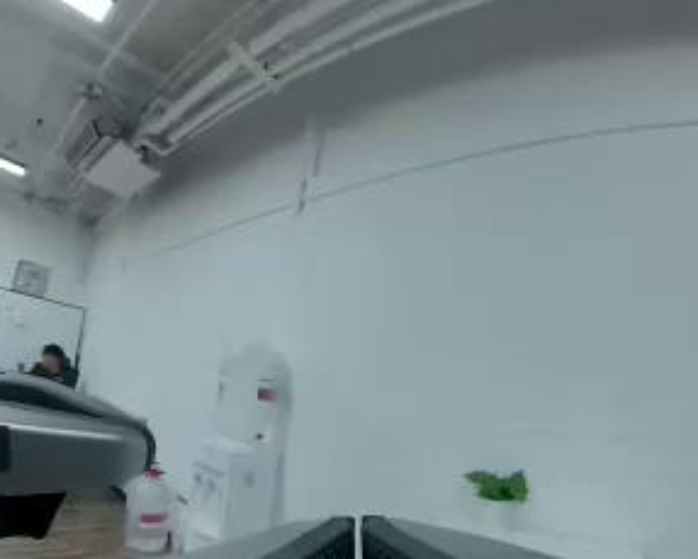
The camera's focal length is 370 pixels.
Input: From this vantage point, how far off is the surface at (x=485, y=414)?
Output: Depth: 1095 mm.
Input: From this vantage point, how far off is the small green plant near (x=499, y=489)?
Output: Depth: 914 mm.
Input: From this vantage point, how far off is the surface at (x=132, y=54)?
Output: Depth: 2381 mm.
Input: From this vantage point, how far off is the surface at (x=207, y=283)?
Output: Depth: 2361 mm.
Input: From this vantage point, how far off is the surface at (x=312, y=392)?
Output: Depth: 1556 mm.
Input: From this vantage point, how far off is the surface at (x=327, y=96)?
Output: Depth: 2258 mm.
